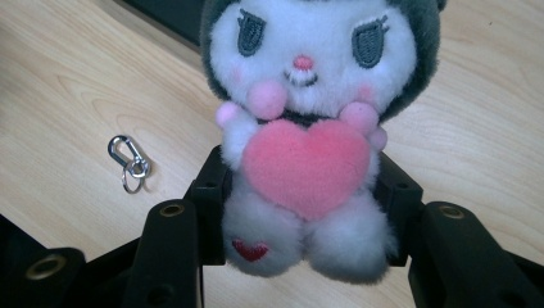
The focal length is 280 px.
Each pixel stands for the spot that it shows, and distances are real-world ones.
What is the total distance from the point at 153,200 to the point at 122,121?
3.20 inches

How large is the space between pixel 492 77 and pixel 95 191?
370 millimetres

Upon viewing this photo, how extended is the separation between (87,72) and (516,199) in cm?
40.2

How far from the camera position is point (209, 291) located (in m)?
0.24

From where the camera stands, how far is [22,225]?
262mm

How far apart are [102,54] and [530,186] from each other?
0.40 meters

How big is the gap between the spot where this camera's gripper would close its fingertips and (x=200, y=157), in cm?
15.9

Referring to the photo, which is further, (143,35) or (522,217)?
(143,35)

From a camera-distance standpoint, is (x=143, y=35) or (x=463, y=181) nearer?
(x=463, y=181)

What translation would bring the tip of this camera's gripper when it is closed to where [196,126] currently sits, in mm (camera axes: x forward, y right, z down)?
(144, -77, -32)

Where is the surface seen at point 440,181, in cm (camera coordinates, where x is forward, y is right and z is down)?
(23.6, 14.4, 2.4)

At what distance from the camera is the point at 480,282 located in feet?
0.16

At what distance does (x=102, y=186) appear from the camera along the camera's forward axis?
0.851 ft

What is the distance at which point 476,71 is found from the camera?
241mm

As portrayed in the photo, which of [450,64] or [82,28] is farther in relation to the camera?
[82,28]

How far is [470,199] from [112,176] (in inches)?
12.49

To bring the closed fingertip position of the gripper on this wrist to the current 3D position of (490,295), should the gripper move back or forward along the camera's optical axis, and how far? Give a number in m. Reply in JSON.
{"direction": "back", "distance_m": 0.067}

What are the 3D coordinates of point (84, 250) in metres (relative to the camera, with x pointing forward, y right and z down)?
(0.255, -0.173, 0.090)

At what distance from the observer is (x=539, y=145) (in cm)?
23.2

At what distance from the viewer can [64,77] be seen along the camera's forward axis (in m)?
0.27

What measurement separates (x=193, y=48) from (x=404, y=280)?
27.7 centimetres

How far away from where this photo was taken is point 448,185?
23.5 centimetres

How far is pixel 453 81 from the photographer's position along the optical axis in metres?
0.24

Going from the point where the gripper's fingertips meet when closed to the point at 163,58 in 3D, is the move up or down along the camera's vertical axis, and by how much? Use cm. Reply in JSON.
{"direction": "up", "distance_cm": 9.7}

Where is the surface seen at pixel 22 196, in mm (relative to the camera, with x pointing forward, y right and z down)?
(265, -238, 41)
